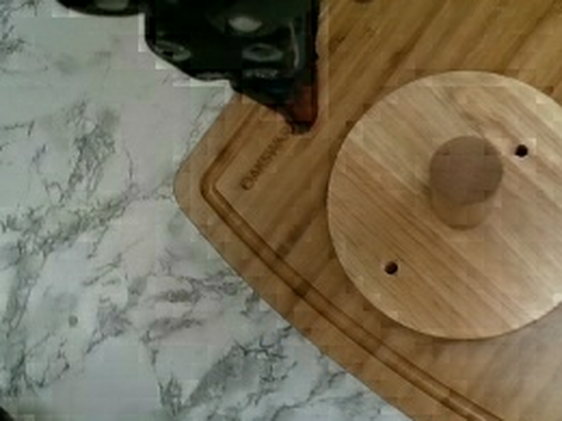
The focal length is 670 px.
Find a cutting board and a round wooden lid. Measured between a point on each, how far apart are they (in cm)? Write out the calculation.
Cutting board: pixel (545, 398), depth: about 35.2 cm
Round wooden lid: pixel (465, 279), depth: about 34.1 cm
Difference in the image plane: about 7.7 cm
Depth difference = 35.2 - 34.1 = 1.1 cm
Total distance = sqrt(difference in the image plane^2 + depth difference^2) = sqrt(7.7^2 + 1.1^2) = 7.8 cm
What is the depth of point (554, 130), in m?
0.345
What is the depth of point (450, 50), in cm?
38.3
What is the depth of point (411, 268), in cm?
34.6
